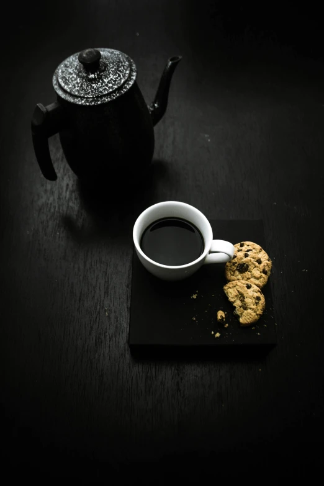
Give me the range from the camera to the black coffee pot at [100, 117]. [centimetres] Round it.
Roughly 69 centimetres.
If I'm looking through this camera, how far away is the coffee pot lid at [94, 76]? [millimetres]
Roughly 682 millimetres.
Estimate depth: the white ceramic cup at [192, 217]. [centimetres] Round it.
Roughly 69 centimetres.
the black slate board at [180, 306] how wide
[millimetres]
Roughly 168 millimetres.
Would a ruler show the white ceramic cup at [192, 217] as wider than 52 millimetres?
Yes.
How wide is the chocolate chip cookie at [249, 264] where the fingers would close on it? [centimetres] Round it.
Roughly 5 centimetres.
